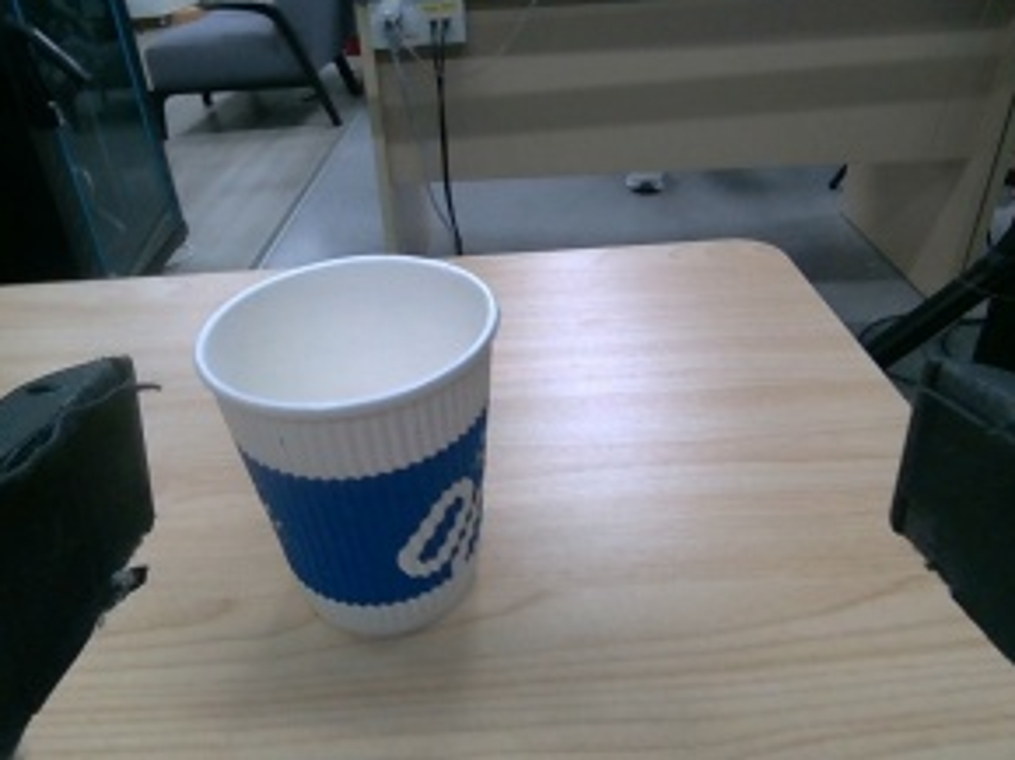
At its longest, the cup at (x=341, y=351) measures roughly 0.107 metres.
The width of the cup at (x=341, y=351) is 0.065 metres.
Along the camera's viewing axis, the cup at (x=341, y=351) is 0.239 metres out.
